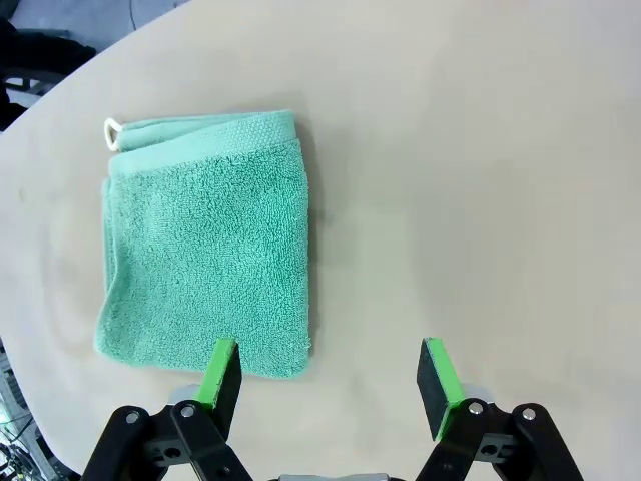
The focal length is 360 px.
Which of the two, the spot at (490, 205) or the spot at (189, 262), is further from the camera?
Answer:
The spot at (189, 262) is the more distant one.
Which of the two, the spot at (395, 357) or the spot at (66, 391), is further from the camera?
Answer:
The spot at (66, 391) is the more distant one.
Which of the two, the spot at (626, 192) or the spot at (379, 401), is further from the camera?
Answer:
The spot at (379, 401) is the more distant one.
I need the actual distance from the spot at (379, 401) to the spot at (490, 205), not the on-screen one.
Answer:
Just about 157 millimetres.
